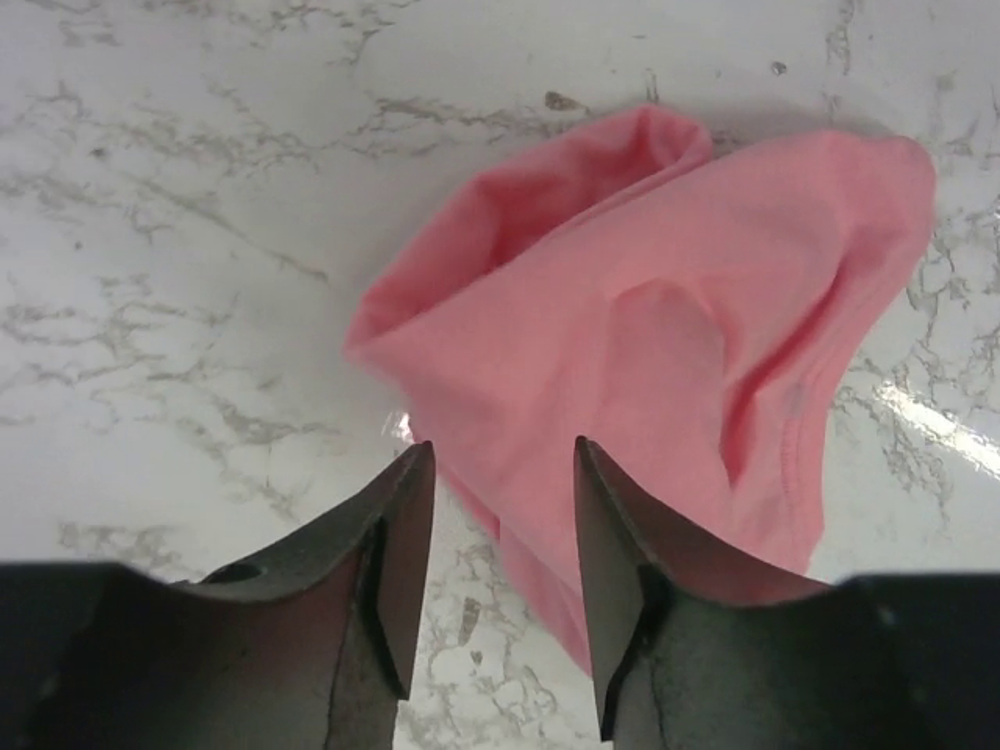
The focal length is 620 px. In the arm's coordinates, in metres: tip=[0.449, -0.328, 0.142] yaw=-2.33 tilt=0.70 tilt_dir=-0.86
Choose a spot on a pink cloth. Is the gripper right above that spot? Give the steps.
Pink cloth: pixel (633, 292)
Where the gripper would land: (493, 415)
Error right in the picture ≈ 0.050 m
Error up in the picture ≈ 0.036 m
Picture right, in the arm's axes = (cos(yaw), sin(yaw)) = (cos(-2.33), sin(-2.33)) = (-0.688, -0.725)
Picture up, in the arm's axes = (-sin(yaw), cos(yaw)) = (0.725, -0.688)
Move = error right * picture right + error up * picture up = 0.050 * (-0.688, -0.725) + 0.036 * (0.725, -0.688) = (-0.008, -0.061) m
New position = tip + move = (0.449, -0.328) + (-0.008, -0.061) = (0.441, -0.389) m
Length of the move = sqrt((-0.008)^2 + (-0.061)^2) = 0.062 m
Lined up (within 0.02 m)? 0.062 >= 0.02, so no
